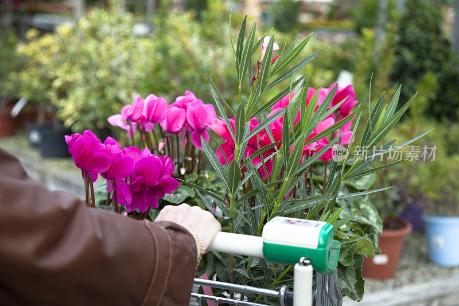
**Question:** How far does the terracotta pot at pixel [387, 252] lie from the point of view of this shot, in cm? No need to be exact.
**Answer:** Around 249 cm.

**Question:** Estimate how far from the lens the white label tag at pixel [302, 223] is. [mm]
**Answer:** Its depth is about 974 mm.

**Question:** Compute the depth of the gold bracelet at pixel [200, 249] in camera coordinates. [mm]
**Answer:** Maybe 1021 mm.

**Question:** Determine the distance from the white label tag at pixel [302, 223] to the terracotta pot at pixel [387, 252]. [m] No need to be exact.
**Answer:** It's about 1.59 m.

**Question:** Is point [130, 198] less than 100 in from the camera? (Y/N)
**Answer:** Y

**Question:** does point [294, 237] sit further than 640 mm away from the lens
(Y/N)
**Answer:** Y

